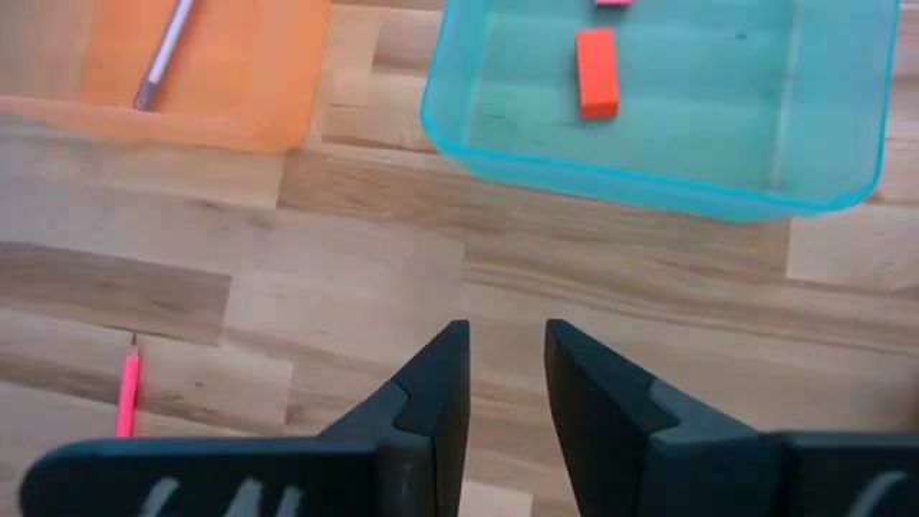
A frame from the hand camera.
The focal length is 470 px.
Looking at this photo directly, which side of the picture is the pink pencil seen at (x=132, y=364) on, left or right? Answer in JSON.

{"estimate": "left"}

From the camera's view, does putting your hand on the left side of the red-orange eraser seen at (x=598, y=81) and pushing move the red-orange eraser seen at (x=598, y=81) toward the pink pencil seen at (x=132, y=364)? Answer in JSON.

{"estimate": "no"}

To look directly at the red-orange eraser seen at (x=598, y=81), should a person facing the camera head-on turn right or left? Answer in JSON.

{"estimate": "left"}

